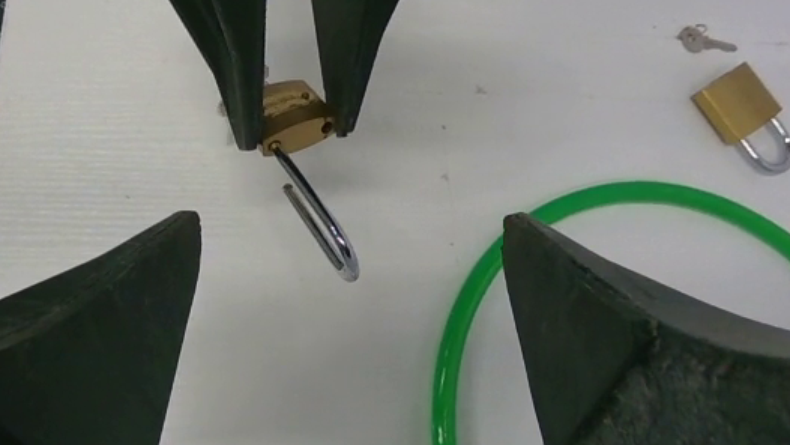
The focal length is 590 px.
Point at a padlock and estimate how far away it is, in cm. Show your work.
Pixel: (735, 102)
Edges: (718, 78), (786, 170)
Apparent span = √((786 - 718)² + (170 - 78)²) = 114 px
Actual span ≈ 7.5 cm
Depth = focal length · actual span / apparent span = 590 · 7.5 / 114 = 38.8 cm
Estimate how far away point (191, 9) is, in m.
0.196
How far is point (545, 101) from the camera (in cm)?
36.0
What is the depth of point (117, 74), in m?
0.311
